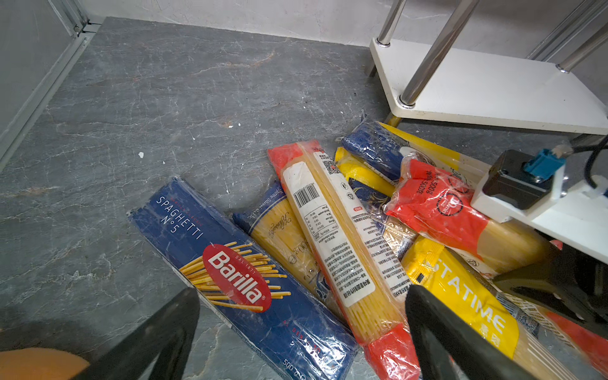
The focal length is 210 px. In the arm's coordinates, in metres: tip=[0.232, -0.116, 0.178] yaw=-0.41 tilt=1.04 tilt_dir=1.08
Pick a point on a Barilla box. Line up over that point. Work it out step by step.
Barilla box: pixel (281, 321)
Spot straight below the gripper: (282, 315)
Error right in the image ~ 0.000 m
Error up in the image ~ -0.004 m
Image right, in the arm's axes = (cos(yaw), sin(yaw)) = (cos(-0.41), sin(-0.41)) = (0.917, -0.399)
Image up, in the arm's axes = (-sin(yaw), cos(yaw)) = (0.399, 0.917)
Move = error right * image right + error up * image up = 0.000 * (0.917, -0.399) + (-0.004) * (0.399, 0.917) = (-0.002, -0.004) m
Goal = tip + move = (0.232, -0.116) + (-0.002, -0.004) = (0.230, -0.120) m
Distance to move = sqrt((-0.002)**2 + (-0.004)**2) = 0.004 m
Lined up to begin with (within 0.02 m)? 0.004 < 0.02, so yes
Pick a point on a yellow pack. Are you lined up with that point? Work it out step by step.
Yellow pack: pixel (433, 269)
Spot straight below the gripper: (282, 315)
Error right in the image ~ 0.169 m
Error up in the image ~ 0.042 m
Image right, in the arm's axes = (cos(yaw), sin(yaw)) = (cos(-0.41), sin(-0.41)) = (0.917, -0.399)
Image up, in the arm's axes = (-sin(yaw), cos(yaw)) = (0.399, 0.917)
Move = error right * image right + error up * image up = 0.169 * (0.917, -0.399) + 0.042 * (0.399, 0.917) = (0.172, -0.029) m
Goal = tip + move = (0.232, -0.116) + (0.172, -0.029) = (0.404, -0.145) m
Distance to move = sqrt(0.172**2 + (-0.029)**2) = 0.174 m
Lined up (within 0.02 m)? 0.174 >= 0.02, so no
